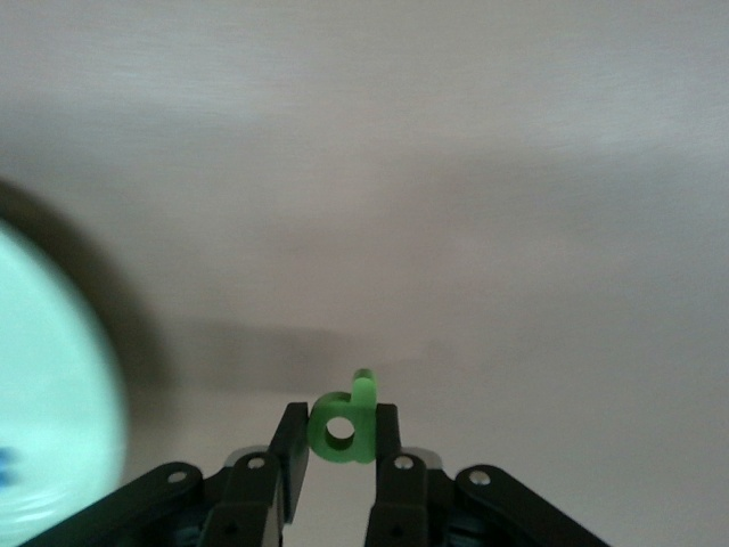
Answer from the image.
straight-line distance the green plate at pixel column 46, row 400 to the point at column 428, row 263	19.1 centimetres
straight-line distance the point at column 51, row 513 to the point at column 573, row 313	26.8 centimetres
straight-line distance the point at column 562, row 66 to the point at column 270, row 22	10.6 centimetres
straight-line distance the point at column 557, row 217 to the point at column 322, row 345	11.2 centimetres
